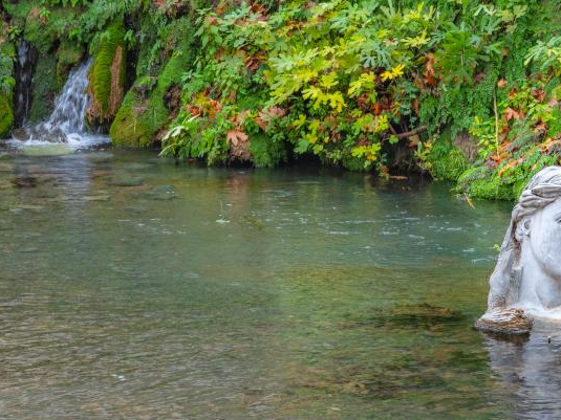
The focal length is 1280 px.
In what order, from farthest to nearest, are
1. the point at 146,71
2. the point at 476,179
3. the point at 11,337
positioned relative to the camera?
1. the point at 146,71
2. the point at 476,179
3. the point at 11,337

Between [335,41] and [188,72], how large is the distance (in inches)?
79.5

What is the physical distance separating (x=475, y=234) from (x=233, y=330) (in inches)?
135

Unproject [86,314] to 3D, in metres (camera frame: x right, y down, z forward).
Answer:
(-1.30, 0.70, 8.73)

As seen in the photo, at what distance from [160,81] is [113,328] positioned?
7.70m

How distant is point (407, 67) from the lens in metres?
13.8

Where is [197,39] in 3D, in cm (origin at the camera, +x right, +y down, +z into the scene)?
(-103, -212, 1580)

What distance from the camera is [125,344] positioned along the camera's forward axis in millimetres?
8081

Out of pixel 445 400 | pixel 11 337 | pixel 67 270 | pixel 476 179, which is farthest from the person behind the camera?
pixel 476 179

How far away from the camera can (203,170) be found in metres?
14.3

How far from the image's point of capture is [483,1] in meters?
13.9

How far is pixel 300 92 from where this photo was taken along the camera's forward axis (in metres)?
14.2

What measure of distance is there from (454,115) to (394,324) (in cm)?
547

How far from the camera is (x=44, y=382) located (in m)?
7.37

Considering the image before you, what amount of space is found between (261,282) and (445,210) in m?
3.04

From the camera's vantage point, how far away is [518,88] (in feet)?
43.4

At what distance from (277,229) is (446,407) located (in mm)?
4696

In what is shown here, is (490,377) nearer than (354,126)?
Yes

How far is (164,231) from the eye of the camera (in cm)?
1124

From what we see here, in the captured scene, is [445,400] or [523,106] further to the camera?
[523,106]

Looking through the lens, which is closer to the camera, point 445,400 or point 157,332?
point 445,400

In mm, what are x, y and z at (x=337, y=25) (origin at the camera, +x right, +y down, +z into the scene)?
(629, -2055, 14127)

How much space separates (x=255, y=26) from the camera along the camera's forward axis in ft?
48.5
